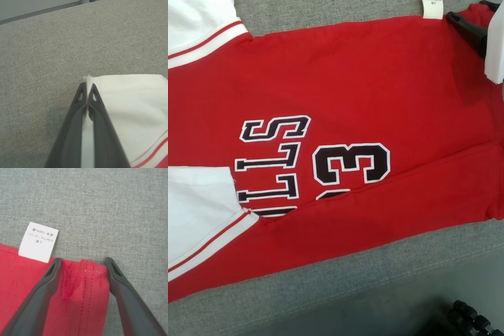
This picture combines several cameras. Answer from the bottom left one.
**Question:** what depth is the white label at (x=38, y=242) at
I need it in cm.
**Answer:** About 9.7 cm.

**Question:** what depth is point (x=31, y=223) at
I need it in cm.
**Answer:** About 10.1 cm.

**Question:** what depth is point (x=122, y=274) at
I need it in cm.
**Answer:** About 8.6 cm.

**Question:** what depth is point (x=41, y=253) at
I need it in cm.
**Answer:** About 9.7 cm.

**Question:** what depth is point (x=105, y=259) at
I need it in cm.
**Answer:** About 10.0 cm.

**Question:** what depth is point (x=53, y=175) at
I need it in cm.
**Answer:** About 11.2 cm.

